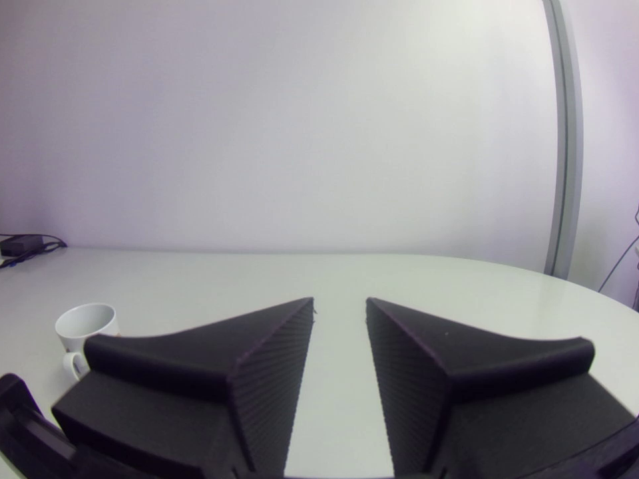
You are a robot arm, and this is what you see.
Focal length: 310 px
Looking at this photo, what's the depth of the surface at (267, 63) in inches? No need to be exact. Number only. 27
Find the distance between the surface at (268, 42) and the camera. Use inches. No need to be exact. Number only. 26
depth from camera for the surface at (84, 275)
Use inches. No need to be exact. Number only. 24
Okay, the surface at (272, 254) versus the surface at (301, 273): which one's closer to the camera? surface at (301, 273)
